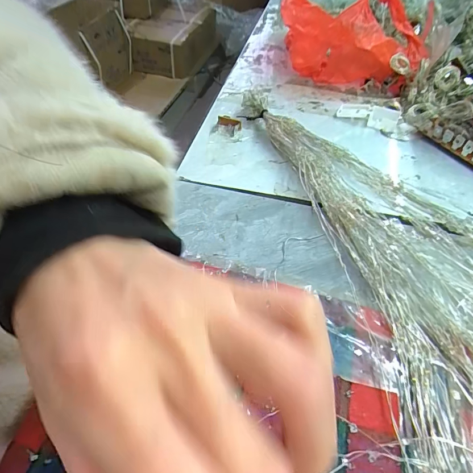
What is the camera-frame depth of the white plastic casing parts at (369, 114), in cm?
31.2
